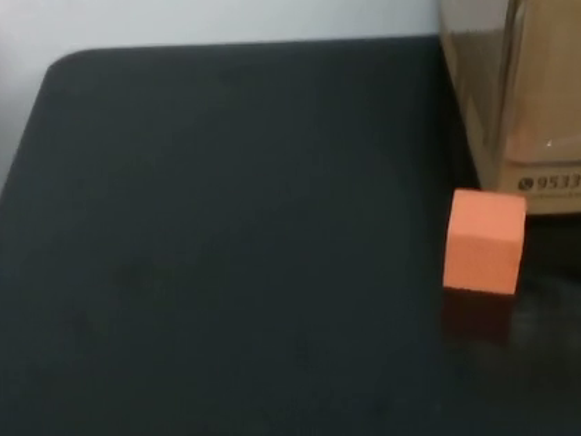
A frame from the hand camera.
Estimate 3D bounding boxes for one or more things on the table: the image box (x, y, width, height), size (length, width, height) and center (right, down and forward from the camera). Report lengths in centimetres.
- orange cube: [442, 190, 84, 153]; [6.2, 3.7, 3.7]; [9.6, 2.3, 41.3] cm

